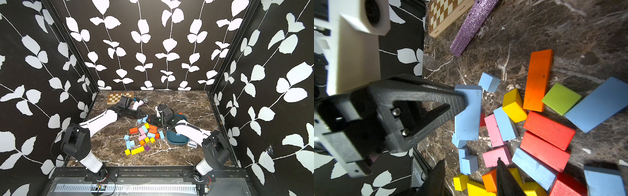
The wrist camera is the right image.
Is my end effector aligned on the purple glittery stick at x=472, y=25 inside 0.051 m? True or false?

False.

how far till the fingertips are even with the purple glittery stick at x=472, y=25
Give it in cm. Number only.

24.9

